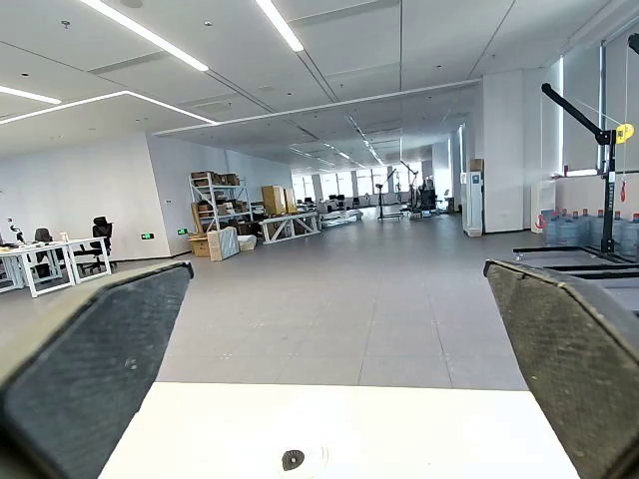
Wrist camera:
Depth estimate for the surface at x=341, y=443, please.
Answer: ~365 mm
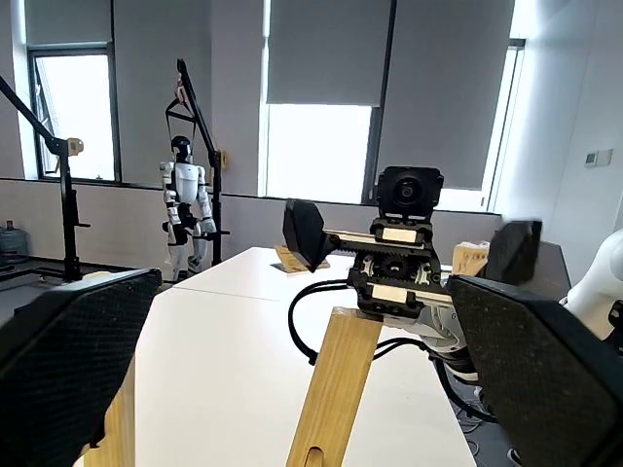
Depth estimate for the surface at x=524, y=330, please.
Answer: ~63 mm
